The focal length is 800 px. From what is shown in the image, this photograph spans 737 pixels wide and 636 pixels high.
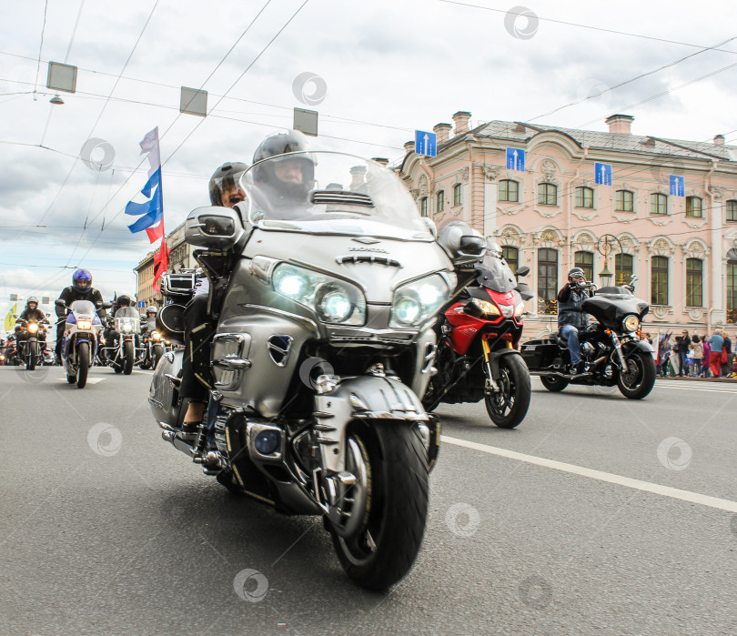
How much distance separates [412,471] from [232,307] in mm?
1126

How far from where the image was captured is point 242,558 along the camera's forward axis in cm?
298

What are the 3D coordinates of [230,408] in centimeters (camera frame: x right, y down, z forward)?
(-55, 36, 318)

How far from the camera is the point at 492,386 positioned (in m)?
6.99

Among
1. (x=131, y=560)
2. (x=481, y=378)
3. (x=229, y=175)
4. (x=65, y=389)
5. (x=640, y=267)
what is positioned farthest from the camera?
(x=640, y=267)

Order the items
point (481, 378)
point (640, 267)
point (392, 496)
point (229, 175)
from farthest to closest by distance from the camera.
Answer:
point (640, 267) > point (481, 378) > point (229, 175) > point (392, 496)

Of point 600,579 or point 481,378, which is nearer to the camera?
point 600,579

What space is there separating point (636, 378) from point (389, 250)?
8111 mm

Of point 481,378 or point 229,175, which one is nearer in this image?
point 229,175

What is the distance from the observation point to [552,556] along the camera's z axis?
3.04m

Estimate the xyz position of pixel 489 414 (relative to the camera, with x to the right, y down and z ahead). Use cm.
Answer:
(110, 88, 729)

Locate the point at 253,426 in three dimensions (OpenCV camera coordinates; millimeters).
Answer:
(-418, 393, 2893)

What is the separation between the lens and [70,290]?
1212cm

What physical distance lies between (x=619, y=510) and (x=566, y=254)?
37.1m

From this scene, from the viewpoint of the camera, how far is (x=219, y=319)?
3.29 meters

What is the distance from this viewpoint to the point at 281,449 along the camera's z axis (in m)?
2.83

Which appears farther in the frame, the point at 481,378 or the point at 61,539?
the point at 481,378

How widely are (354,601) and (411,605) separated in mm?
180

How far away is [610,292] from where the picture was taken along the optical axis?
1083 centimetres

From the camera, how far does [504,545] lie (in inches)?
126

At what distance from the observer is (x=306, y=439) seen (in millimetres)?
2783

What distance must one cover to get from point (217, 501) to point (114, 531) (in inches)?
25.7

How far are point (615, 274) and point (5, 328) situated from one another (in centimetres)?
3919
